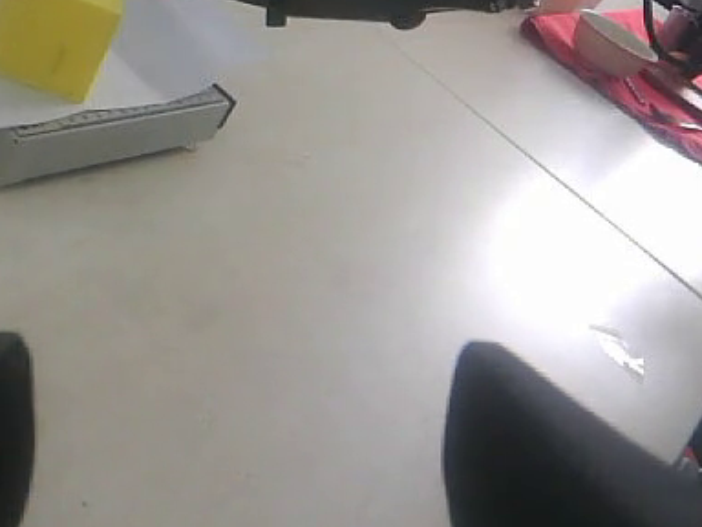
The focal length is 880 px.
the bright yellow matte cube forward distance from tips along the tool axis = 35.8 centimetres
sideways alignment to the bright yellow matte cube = left by 9.1 centimetres
